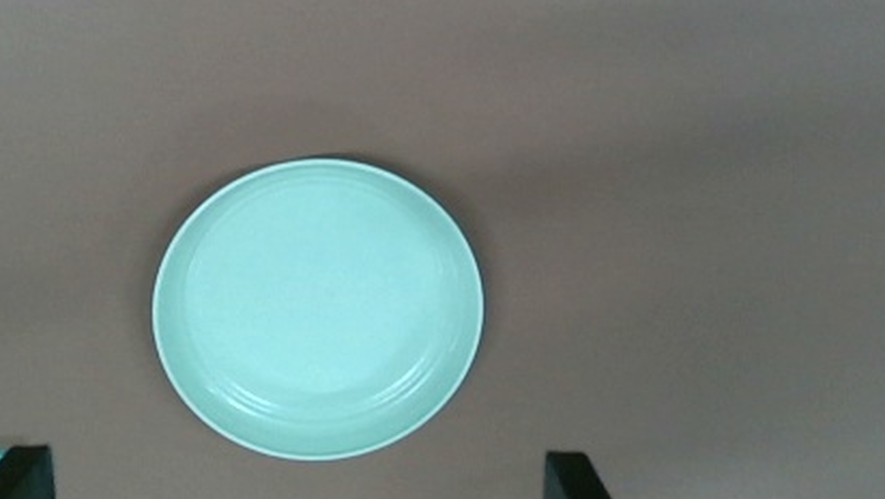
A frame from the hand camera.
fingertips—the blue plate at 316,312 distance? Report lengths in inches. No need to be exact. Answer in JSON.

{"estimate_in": 14}

